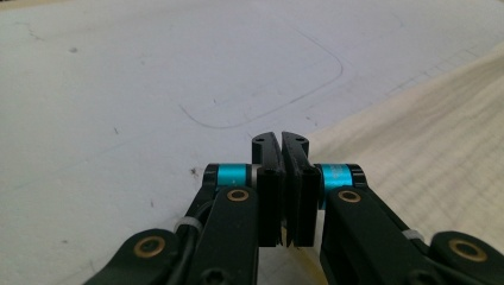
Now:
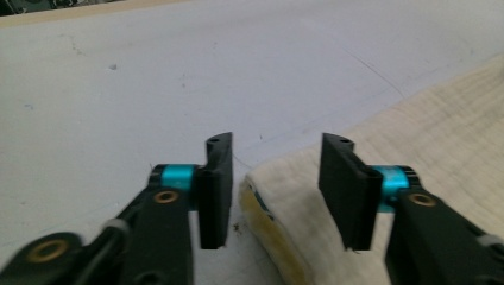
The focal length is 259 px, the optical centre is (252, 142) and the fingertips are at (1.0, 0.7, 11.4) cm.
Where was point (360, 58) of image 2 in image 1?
[305, 33]
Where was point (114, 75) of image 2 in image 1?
[75, 57]
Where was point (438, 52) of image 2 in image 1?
[373, 26]
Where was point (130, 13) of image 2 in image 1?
[86, 1]
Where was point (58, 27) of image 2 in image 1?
[13, 16]
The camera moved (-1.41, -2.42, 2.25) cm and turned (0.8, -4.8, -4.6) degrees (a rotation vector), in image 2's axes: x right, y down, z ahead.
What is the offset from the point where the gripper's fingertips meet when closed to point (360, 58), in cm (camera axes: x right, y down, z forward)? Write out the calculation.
Same point in image 1: (305, 33)
Lens distortion: small
Without the rotation = (305, 33) rotated by (-0.8, 4.8, 4.6) degrees = (336, 40)
Disparity in x = 336 - 360 = -24 px
Pixels from centre = 336 - 252 = 84 px
Depth = (focal length * move right - pixels from centre * move ahead) / disparity = (259 * (-1.41) - 84 * 2.25) / (-24) = (-365.19 - 189) / (-24) = -554.19 / (-24) = 23.1 cm
Right of the camera ~ 9.8 cm
Down from the camera ~ -7.5 cm
Offset = (right, down, depth) - fingertips = (9.8, -7.5, 23.1) - (1.0, 0.7, 11.4) = (8.8, -8.2, 11.7) cm
Between the fingers? no
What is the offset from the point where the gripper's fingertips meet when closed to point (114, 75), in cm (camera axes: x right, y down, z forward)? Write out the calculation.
Same point in image 1: (75, 57)
Lens distortion: small
Without the rotation = (75, 57) rotated by (-0.8, 4.8, 4.6) degrees = (113, 53)
Disparity in y = 53 - 75 = -22 px
Pixels from centre = 53 - 142 = -89 px
Depth = (focal length * move down - pixels from centre * move ahead) / disparity = (259 * (-2.42) - (-89) * 2.25) / (-22) = (-626.78 - (-200.25)) / (-22) = -426.53 / (-22) = 19.4 cm
Right of the camera = (x - centre x) * depth / focal length = (114 - 252) * 19.4 / 259 = -10.3 cm
Down from the camera = (y - centre y) * depth / focal length = (75 - 142) * 19.4 / 259 = -5.0 cm
Offset = (right, down, depth) - fingertips = (-10.3, -5.0, 19.4) - (1.0, 0.7, 11.4) = (-11.3, -5.7, 8.0) cm
Between the fingers? no
